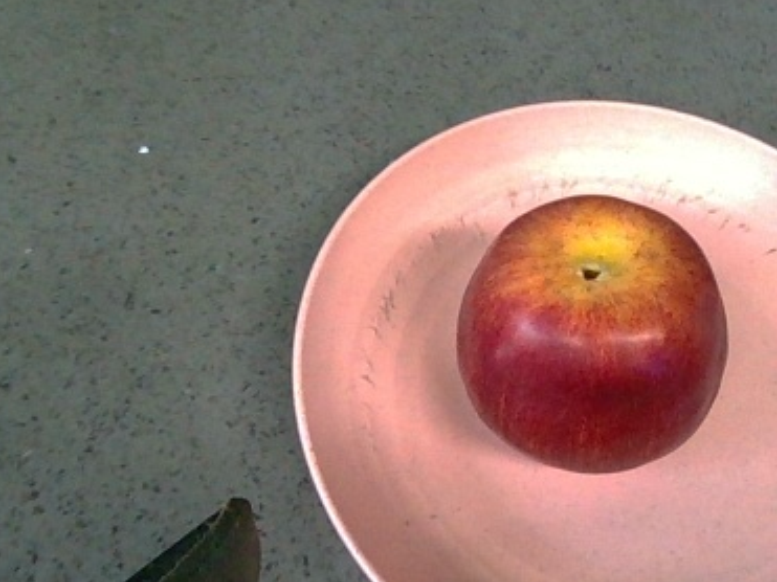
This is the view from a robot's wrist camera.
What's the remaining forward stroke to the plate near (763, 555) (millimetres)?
116 mm
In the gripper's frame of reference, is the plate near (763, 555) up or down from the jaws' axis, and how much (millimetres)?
Down: 113 mm
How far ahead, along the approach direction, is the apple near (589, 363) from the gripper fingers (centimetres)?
10.8 cm
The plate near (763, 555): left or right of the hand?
Right
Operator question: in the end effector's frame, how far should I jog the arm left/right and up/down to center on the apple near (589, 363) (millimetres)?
Right: 12 mm, down: 38 mm
